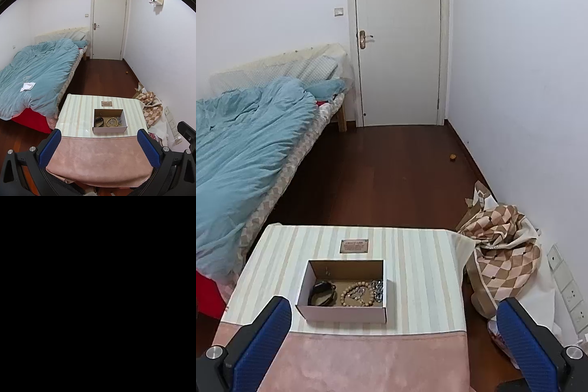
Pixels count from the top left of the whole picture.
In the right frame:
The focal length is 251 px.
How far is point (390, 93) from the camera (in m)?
2.27
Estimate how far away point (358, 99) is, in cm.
229.9
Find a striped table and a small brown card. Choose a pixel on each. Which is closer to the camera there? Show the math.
Striped table: pixel (419, 276), depth ≈ 59.1 cm
Small brown card: pixel (354, 246), depth ≈ 66.6 cm
Depths: 59.1 < 66.6
Answer: striped table
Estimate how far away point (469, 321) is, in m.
0.93
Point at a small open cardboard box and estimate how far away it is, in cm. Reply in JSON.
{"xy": [340, 313], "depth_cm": 47.2}
